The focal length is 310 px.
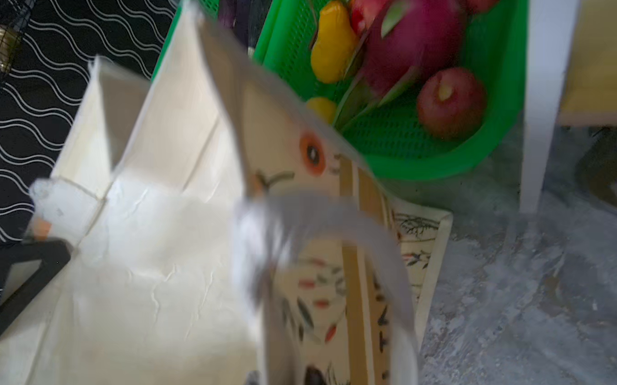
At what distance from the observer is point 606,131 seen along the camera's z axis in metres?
0.276

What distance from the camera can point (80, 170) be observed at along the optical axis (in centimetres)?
17.9

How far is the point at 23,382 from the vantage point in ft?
0.591

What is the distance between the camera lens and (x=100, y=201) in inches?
7.46

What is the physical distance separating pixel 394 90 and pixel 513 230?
0.166m

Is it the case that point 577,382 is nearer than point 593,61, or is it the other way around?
point 593,61

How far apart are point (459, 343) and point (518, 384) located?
47 millimetres

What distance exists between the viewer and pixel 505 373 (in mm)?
259

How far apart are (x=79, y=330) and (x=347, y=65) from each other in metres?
0.358

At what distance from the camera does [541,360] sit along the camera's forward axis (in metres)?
0.252

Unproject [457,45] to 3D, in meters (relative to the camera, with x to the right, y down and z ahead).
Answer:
(0.141, -0.132, 0.317)

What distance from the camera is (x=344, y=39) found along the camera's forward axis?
0.374m

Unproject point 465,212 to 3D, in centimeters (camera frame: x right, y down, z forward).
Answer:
(15.2, 1.9, 31.2)

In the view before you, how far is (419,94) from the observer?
316mm

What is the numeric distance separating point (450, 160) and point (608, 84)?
0.100 metres

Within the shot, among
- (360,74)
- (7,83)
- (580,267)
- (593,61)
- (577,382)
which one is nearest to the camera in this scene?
(593,61)

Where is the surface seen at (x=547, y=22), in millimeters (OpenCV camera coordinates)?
(75, -50, 107)

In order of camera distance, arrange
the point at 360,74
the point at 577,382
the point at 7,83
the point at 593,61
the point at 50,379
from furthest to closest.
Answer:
1. the point at 7,83
2. the point at 360,74
3. the point at 577,382
4. the point at 50,379
5. the point at 593,61

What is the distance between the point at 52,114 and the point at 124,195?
474 mm

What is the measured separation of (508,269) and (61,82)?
27.29 inches

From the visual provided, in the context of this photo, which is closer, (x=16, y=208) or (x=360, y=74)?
(x=360, y=74)

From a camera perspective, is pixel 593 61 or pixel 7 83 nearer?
pixel 593 61

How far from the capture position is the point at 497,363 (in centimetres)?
26.4
